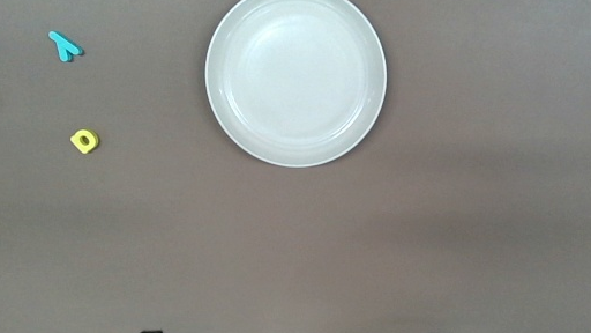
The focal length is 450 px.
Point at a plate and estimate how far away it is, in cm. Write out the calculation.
Location: (294, 58)
Endpoints: (206, 75), (386, 75)
Span in pixels = 386 - 206 = 180 px
Physical span ~ 19.9 cm
Depth = focal length * physical span / span in pixels = 450 * 19.9 / 180 = 49.8 cm
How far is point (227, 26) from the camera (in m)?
0.476
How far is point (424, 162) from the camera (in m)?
0.549
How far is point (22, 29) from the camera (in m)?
0.487
